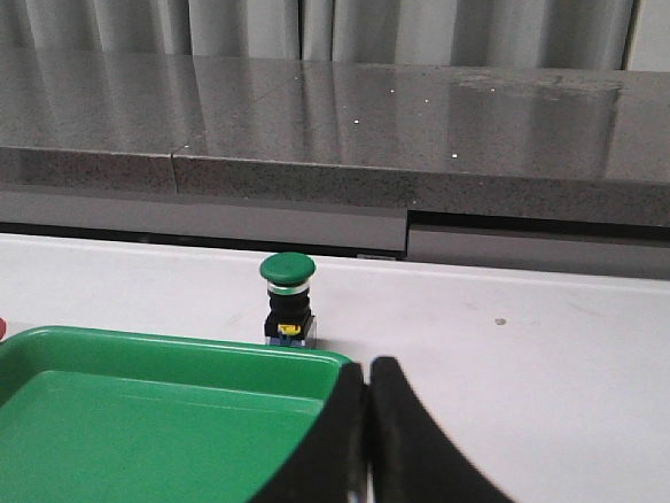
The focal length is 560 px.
how much do we translate the arm in the plane at right angles to the fingers to target the green tray at (149, 434)
Use centimeters. Just the number. Positive means right and down.
[-13.6, 15.9]
how far till the fingertips are even with the green tray at (149, 434)
Use centimeters. Just the number.
18.9
